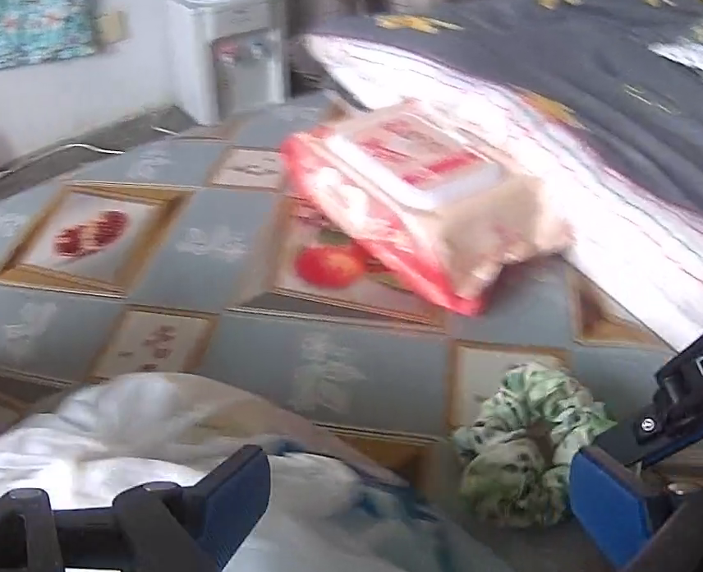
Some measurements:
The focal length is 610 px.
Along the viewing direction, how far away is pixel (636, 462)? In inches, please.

The depth is 8.5 in.

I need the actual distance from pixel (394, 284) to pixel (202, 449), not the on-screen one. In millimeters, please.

Close to 210 mm.

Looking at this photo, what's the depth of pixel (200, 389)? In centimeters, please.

Maybe 24.5 cm.

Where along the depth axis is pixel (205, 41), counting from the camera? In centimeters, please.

Maybe 151.1 cm.

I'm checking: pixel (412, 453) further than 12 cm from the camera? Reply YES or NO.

YES

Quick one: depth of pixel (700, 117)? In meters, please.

About 0.493 m.

